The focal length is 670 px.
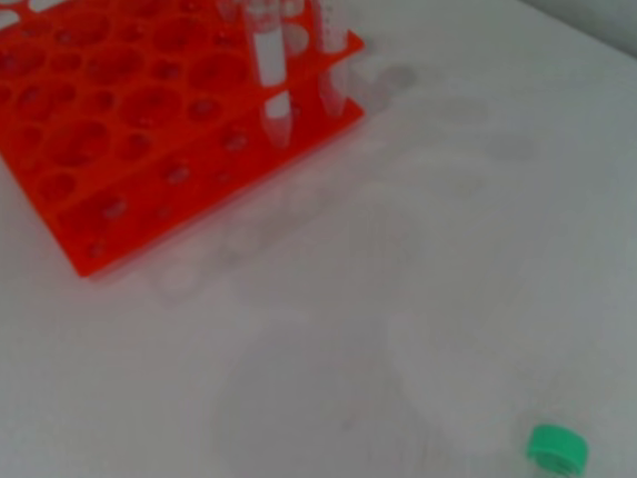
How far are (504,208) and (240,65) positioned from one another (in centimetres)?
15.5

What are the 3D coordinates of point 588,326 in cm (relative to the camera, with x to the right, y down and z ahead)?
(12.2, 4.0, 30.5)

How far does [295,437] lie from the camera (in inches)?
11.11

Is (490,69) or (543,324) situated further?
(490,69)

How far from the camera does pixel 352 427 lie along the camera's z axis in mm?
283

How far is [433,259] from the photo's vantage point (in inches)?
13.07

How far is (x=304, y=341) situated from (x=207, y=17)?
0.189 m

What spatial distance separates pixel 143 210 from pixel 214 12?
118mm

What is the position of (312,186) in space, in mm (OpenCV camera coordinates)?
(-3, -29, 366)

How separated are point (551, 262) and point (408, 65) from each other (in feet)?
0.532

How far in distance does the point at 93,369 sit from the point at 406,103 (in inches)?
8.94

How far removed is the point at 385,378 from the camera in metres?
0.296

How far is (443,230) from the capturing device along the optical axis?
1.123ft

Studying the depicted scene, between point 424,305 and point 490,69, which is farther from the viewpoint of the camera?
point 490,69

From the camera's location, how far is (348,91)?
1.342ft

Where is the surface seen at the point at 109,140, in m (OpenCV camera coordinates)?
(-0.100, -0.047, 0.326)

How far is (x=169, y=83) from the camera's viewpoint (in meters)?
0.339

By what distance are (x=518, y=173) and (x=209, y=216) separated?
0.548ft

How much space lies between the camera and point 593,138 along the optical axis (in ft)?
1.231

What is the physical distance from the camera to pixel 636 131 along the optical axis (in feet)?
1.234

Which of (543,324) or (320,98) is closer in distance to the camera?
(543,324)
